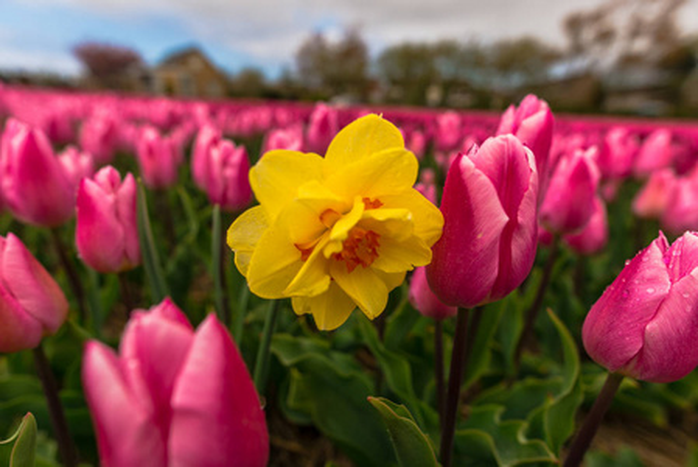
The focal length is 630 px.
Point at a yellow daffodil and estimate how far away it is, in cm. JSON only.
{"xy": [336, 224], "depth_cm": 21.0}
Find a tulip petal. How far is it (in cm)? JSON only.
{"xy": [467, 237], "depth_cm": 23.3}
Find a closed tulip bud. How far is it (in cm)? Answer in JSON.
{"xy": [487, 224], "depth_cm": 23.1}
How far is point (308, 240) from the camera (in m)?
0.224
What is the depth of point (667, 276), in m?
0.247
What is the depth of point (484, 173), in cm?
23.0
